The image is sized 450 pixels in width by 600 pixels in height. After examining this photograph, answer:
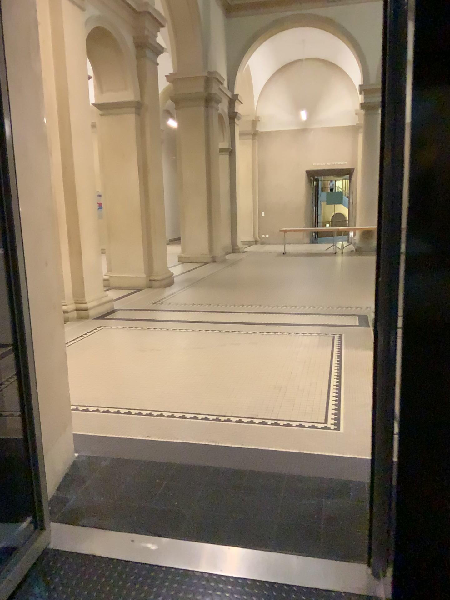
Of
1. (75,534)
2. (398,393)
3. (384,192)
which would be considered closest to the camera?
(398,393)

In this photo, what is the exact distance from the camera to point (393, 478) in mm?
1435

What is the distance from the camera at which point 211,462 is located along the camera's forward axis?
2764 mm

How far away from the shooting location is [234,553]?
2.01 metres

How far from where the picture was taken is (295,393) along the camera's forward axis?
3705 mm

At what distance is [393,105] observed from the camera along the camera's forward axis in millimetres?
1584

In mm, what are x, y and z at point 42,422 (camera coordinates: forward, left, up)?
(2469, 913, -614)

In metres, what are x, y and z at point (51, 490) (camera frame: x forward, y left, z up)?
(2.47, 0.87, -0.95)

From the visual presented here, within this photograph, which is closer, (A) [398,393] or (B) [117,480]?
(A) [398,393]

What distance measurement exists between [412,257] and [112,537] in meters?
1.70

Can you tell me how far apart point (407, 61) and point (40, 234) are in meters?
1.72

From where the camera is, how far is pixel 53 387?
260 centimetres

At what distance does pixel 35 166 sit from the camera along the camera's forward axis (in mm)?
2291

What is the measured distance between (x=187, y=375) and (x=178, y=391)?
382 mm

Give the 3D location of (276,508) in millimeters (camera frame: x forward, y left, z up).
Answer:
(2299, -234, -973)

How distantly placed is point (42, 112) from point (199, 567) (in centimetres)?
220

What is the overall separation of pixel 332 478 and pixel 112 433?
1408mm

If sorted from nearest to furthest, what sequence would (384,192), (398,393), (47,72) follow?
(398,393)
(384,192)
(47,72)

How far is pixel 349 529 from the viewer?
2.12 m

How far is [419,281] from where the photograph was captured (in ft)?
4.31

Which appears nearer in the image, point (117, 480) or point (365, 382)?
point (117, 480)

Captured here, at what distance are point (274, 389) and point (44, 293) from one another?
200 cm
